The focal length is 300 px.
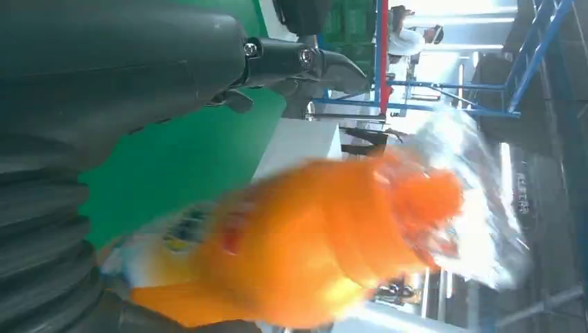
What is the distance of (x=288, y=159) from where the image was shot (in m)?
1.62

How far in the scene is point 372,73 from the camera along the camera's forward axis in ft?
9.20
